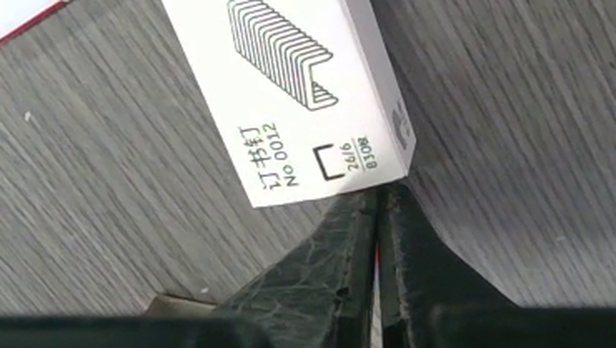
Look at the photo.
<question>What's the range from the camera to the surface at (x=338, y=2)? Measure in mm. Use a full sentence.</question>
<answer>In this image, the depth of the surface at (x=338, y=2) is roughly 114 mm.</answer>
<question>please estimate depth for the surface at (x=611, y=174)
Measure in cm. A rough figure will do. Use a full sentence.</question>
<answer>In camera coordinates, the surface at (x=611, y=174) has a depth of 13 cm.</answer>
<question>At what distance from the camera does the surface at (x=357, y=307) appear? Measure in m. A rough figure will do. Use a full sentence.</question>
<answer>Looking through the camera, the surface at (x=357, y=307) is about 0.10 m away.</answer>
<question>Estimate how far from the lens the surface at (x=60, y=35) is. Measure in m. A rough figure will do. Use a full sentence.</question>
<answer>Looking through the camera, the surface at (x=60, y=35) is about 0.15 m away.</answer>
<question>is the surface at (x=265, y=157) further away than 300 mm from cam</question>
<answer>no</answer>
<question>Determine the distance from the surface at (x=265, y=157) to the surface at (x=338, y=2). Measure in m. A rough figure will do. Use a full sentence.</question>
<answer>distance from the surface at (x=265, y=157) to the surface at (x=338, y=2) is roughly 0.03 m</answer>
